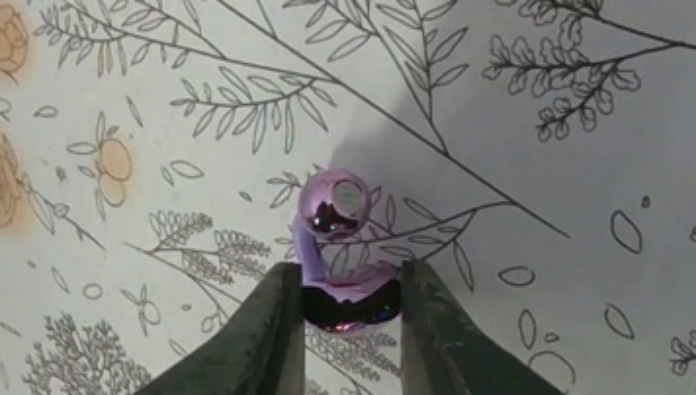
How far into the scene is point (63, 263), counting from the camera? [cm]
Somewhere near 21.3 cm.
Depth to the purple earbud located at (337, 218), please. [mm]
Close to 154 mm.
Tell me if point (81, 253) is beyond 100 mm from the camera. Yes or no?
yes
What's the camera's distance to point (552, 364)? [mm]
Looks like 144 mm.
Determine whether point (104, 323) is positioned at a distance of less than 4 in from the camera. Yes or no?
no
